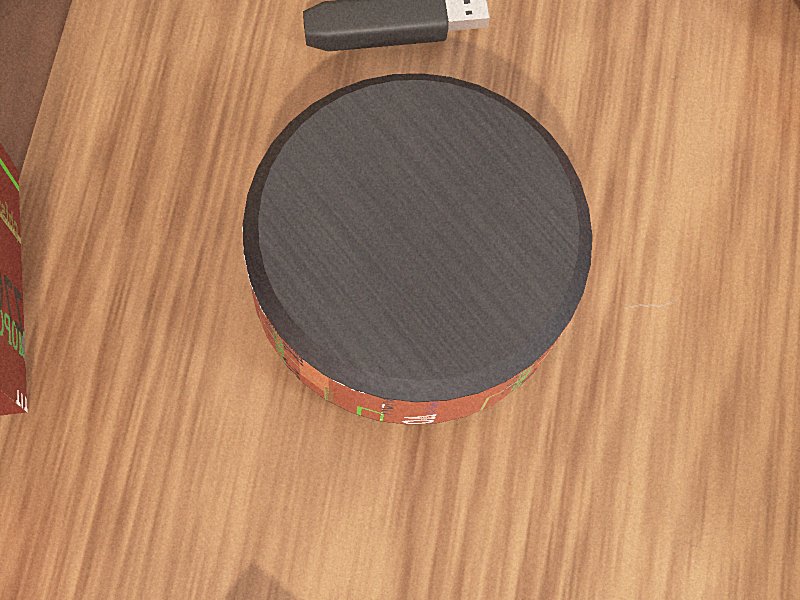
(1) Now determine: the plug seen at column 389, row 22 or the can seen at column 415, row 247, which is farther from the camera? Tell me briefly.
Solution: It would be the plug.
(2) does the point at column 77, row 233 exceed 20 centimeters in distance from the camera
(yes/no)
Solution: yes
(3) How far back from the lens is the point at column 394, row 64? Roughly is fine. Tell me briefly.
Solution: I'd say 33 centimeters.
(4) Distance of the point at column 71, row 412 relative to the can seen at column 415, row 247? Roughly is fine. Tell me briefly.
Solution: Around 10 centimeters, point to point.
(5) How far does the camera sit from the point at column 71, row 412? Roughly is fine. Tell me briefly.
Solution: Roughly 29 centimeters.
(6) Need depth of the point at column 573, row 5 from the camera. Roughly is fine. Tell me briefly.
Solution: Roughly 34 centimeters from the viewpoint.
